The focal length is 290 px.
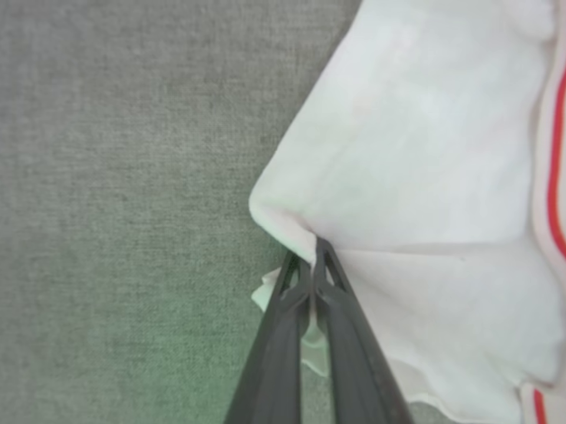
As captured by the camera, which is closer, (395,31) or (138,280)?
(395,31)

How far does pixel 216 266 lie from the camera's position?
3.75 inches

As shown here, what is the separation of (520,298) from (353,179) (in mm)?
68

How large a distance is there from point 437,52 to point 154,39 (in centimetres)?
8.6

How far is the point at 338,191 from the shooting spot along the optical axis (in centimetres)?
8.5

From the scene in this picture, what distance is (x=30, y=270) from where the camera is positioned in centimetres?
10.4

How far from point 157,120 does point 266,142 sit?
3.5cm

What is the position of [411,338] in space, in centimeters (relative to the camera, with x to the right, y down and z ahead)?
(4.2, 4.2, 9.3)

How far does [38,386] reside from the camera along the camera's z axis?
0.359 ft

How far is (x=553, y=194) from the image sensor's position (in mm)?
80

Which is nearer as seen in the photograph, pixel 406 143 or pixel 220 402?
pixel 406 143

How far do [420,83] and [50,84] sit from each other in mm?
117

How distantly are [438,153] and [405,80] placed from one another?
0.077ft

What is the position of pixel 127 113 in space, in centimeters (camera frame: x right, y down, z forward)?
(-4.9, -3.1, 9.5)

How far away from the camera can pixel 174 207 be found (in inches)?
3.73

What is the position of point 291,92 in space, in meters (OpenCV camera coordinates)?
(0.003, -0.036, 0.087)

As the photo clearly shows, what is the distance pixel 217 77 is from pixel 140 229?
54mm

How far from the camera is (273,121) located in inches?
3.48

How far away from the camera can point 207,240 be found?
95mm

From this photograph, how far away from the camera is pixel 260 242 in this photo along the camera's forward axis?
0.093 meters
